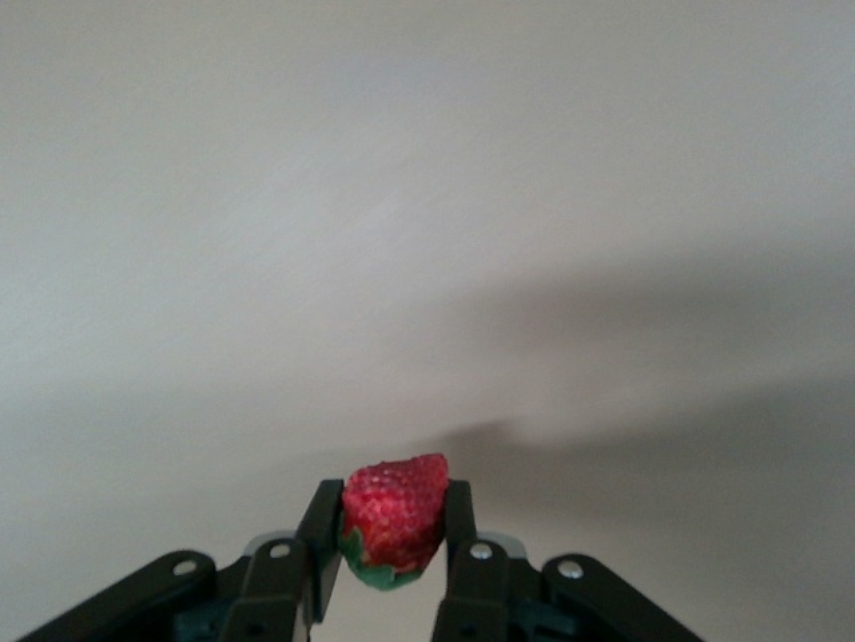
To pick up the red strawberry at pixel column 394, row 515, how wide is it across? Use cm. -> 2.7 cm
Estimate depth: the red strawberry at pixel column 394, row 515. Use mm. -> 128 mm
